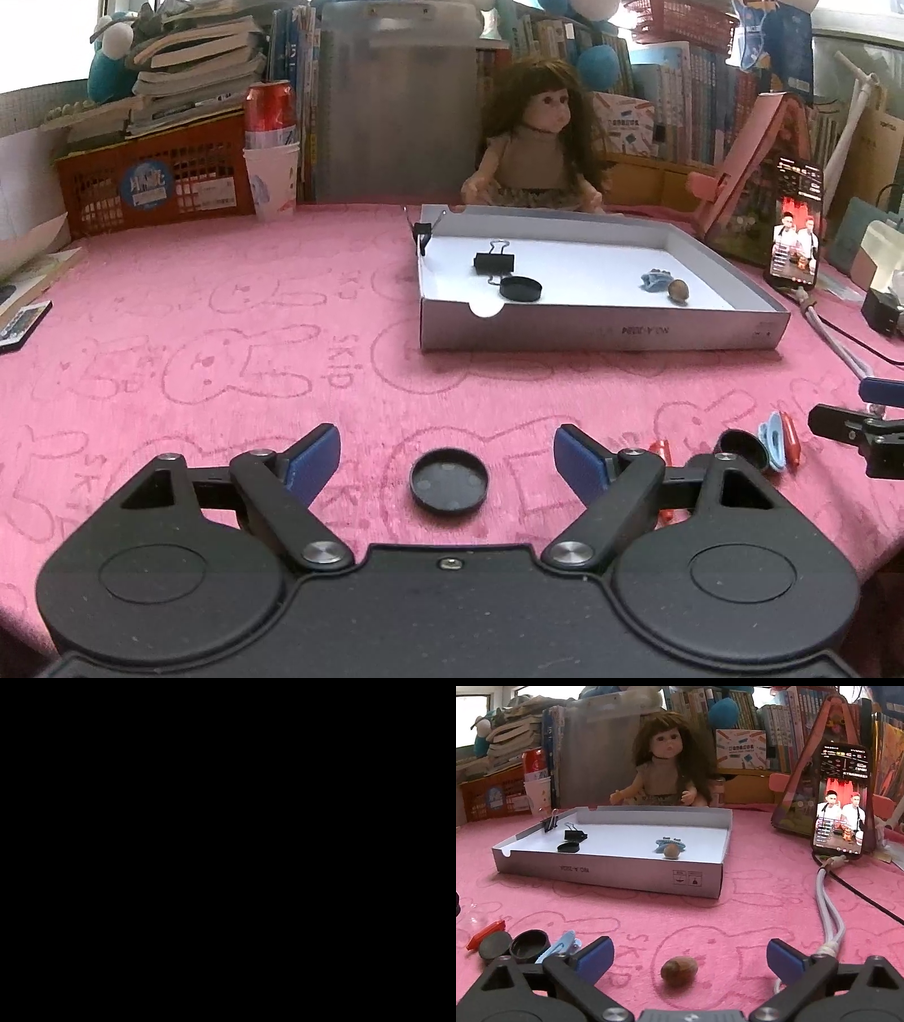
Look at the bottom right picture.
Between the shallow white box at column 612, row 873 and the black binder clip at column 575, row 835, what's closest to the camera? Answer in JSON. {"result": "shallow white box"}
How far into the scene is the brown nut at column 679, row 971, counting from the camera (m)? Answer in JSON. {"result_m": 0.148}
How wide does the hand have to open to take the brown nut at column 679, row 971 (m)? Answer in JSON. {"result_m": 0.024}
